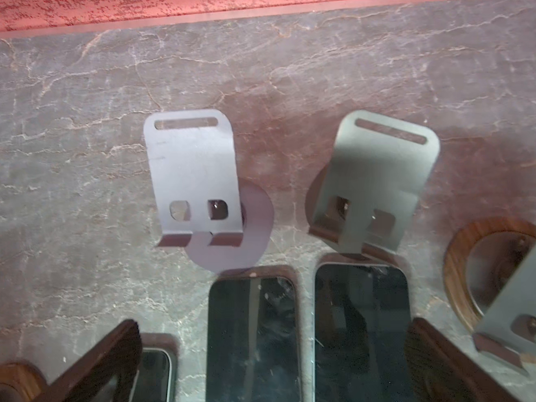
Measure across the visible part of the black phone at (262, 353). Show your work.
Actual size ≈ 7.0 cm
Edges: (207, 353), (298, 353)
Size in the image = 298 − 207 = 91 px
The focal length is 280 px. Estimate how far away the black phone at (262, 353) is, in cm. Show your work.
Distance from the camera = focal length × actual size / size in the image = 280 × 7.0 / 91 = 21.5 cm
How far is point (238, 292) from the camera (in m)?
0.222
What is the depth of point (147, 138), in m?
0.176
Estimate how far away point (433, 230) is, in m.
0.226
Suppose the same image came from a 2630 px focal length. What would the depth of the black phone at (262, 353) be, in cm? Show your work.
Distance from the camera = focal length × actual size / size in the image = 2630 × 7.0 / 91 = 202.3 cm
